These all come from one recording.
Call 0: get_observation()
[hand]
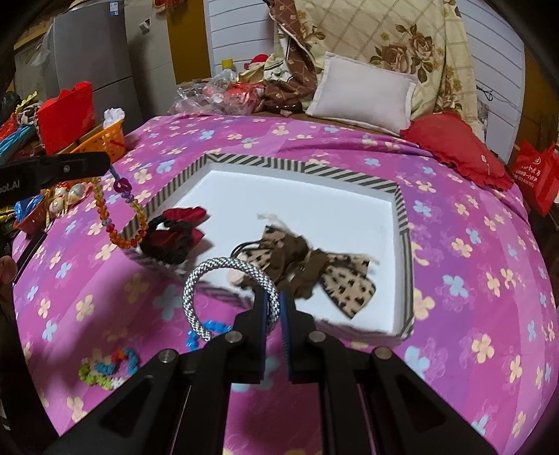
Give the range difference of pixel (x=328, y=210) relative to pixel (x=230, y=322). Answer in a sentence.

The depth gap between pixel (x=230, y=322) and the farther pixel (x=328, y=210) is 0.095 metres.

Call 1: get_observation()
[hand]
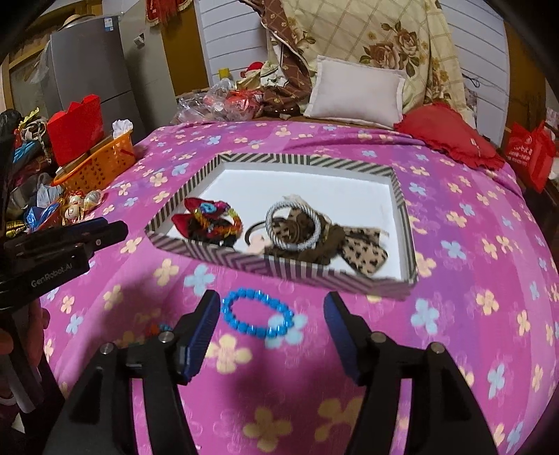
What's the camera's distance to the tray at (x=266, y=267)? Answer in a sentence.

Relative to the camera, the tray at (x=266, y=267) sits at a depth of 0.209 metres.

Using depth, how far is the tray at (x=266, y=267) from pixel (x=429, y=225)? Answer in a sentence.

The real-world distance between the tray at (x=266, y=267) and pixel (x=429, y=225) is approximately 0.243 metres.

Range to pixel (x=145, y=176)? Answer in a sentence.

Looking through the camera, pixel (x=145, y=176) is about 0.483 metres away.

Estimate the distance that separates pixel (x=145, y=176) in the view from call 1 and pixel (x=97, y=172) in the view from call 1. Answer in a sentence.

A straight line from pixel (x=145, y=176) in the view from call 1 to pixel (x=97, y=172) in the view from call 1 would be 0.193 metres long.

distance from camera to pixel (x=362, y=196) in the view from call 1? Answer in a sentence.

The estimated depth of pixel (x=362, y=196) in the view from call 1 from the camera is 0.303 metres.

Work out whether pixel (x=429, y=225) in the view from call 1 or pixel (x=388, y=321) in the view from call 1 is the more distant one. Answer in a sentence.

Between pixel (x=388, y=321) in the view from call 1 and pixel (x=429, y=225) in the view from call 1, the one that lies farther from the camera is pixel (x=429, y=225) in the view from call 1.

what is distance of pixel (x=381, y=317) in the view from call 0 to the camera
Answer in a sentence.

The distance from the camera to pixel (x=381, y=317) in the view from call 0 comes out to 0.173 metres.

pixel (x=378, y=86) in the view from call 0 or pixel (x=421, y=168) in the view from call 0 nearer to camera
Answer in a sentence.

Comparing pixel (x=378, y=86) in the view from call 0 with pixel (x=421, y=168) in the view from call 0, the nearer to the camera is pixel (x=421, y=168) in the view from call 0.

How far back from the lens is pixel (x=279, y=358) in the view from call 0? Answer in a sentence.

From the lens, pixel (x=279, y=358) in the view from call 0 is about 0.158 metres away.

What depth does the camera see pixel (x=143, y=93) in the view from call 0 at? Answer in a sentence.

The range from the camera to pixel (x=143, y=93) in the view from call 0 is 1.214 metres.

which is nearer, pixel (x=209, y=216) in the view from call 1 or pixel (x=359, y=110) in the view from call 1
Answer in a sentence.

Between pixel (x=359, y=110) in the view from call 1 and pixel (x=209, y=216) in the view from call 1, the nearer to the camera turns out to be pixel (x=209, y=216) in the view from call 1.

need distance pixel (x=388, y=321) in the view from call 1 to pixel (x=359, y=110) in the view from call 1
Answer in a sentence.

Measured in 3D, the distance from pixel (x=388, y=321) in the view from call 1 to pixel (x=359, y=110) in the view from call 1 is 0.790 metres.

